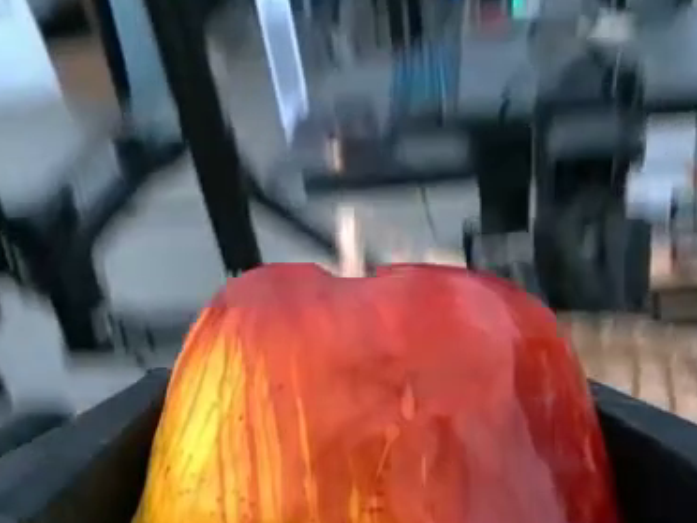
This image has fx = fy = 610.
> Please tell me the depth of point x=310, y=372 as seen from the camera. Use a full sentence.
Point x=310, y=372 is at a depth of 7.4 cm.
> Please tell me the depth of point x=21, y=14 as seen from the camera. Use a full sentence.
Point x=21, y=14 is at a depth of 401.2 cm.
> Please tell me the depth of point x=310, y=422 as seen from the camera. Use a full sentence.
Point x=310, y=422 is at a depth of 7.1 cm.
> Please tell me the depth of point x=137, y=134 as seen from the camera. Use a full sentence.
Point x=137, y=134 is at a depth of 76.3 cm.
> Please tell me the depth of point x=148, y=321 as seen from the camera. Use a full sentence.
Point x=148, y=321 is at a depth of 76.8 cm.
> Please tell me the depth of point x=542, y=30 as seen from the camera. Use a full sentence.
Point x=542, y=30 is at a depth of 120.3 cm.
